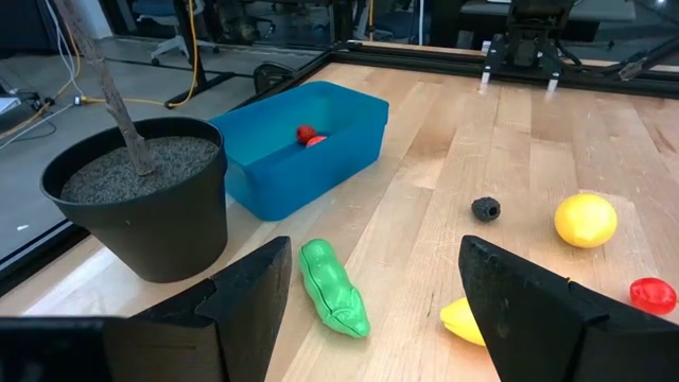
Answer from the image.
1. Check the distance from my fingertips to the dark pot at (145,201). Use centimeters.
16.5 centimetres
